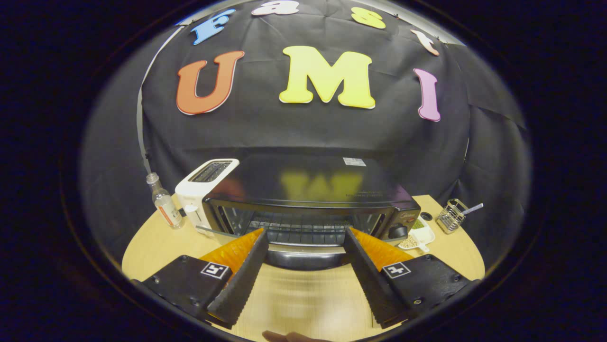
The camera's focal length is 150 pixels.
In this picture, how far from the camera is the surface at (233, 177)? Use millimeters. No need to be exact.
249

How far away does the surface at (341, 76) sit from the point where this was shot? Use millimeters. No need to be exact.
433

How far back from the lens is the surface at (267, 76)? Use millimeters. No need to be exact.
419

